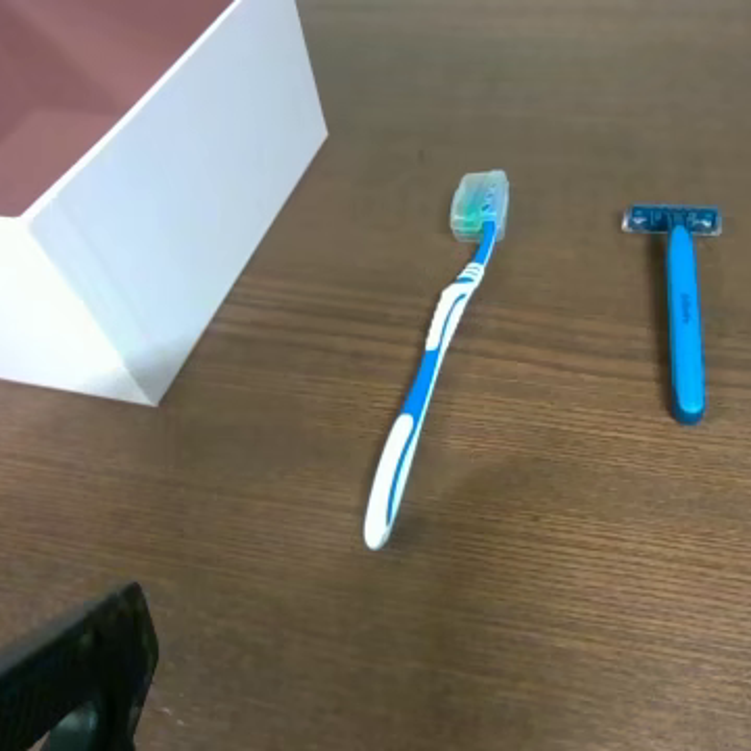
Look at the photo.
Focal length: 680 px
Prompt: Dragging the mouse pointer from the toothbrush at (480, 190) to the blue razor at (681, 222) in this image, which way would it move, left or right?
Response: right

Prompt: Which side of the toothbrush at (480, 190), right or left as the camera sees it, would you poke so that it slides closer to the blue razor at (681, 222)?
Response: left

